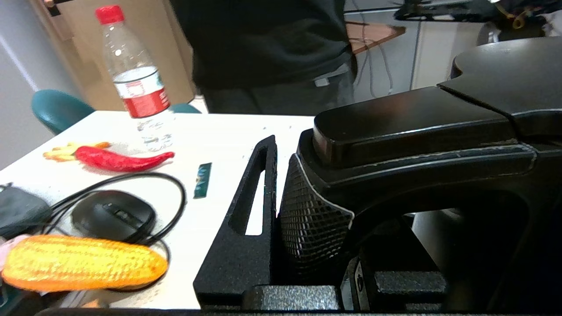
which one is more distant point 129,286 or point 140,24
Answer:
point 140,24
How far is point 114,120 to point 439,66? I need it in centimetres. Leave out the unit.
Answer:
164.2
what's the real distance point 140,24 to point 129,286
I need it in centimetres. Leave out the unit.
Answer:
228.5
Estimate how far from the lens point 114,120 is. I need it in centimetres. Leave out the unit.
Answer:
56.3
Which is further into the scene, point 439,66 or point 217,271?
Answer:
point 439,66
